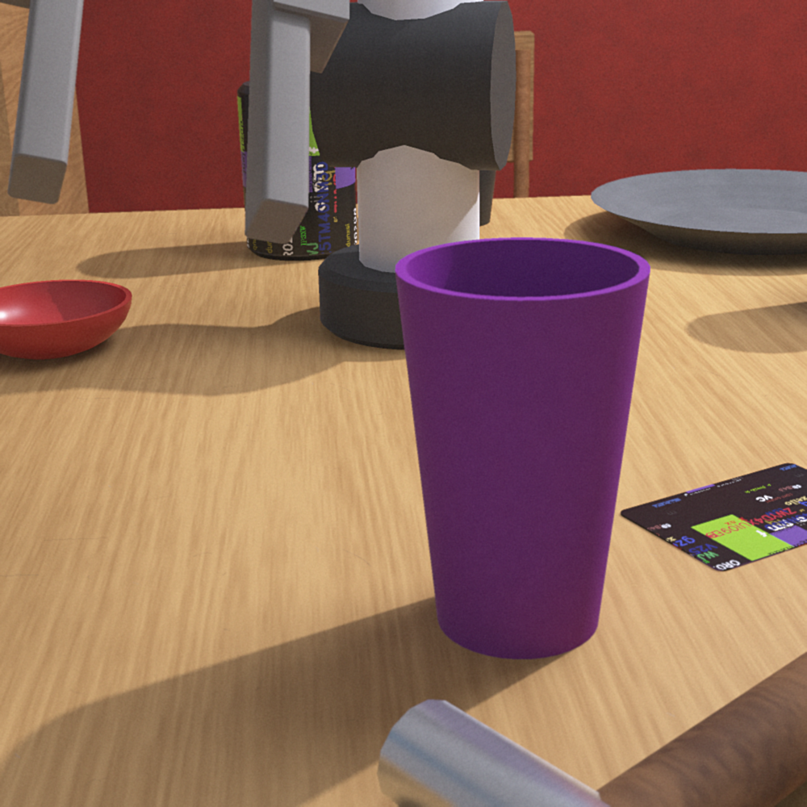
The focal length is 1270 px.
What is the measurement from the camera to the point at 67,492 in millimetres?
490

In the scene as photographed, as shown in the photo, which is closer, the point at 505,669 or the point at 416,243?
the point at 505,669

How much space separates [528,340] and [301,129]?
95mm

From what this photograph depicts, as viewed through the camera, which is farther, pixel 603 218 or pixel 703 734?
pixel 603 218

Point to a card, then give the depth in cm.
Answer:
(733, 517), 45.5 cm

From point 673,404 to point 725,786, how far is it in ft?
0.988

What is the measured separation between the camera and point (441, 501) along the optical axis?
0.362 meters

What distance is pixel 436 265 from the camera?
14.88 inches

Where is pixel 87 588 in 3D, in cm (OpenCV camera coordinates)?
(-10.3, 6.1, 41.7)

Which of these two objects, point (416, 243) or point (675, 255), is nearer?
point (416, 243)

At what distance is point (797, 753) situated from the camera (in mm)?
296

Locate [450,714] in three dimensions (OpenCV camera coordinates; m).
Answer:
(0.011, 0.073, 0.300)

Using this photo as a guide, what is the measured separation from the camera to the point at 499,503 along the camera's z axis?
35.0 centimetres

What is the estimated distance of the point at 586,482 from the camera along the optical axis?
0.351 m

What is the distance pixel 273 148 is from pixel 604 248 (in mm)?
100

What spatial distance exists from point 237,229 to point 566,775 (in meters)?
0.690

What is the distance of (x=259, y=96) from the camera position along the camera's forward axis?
37.3cm

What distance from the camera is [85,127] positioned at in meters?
2.793
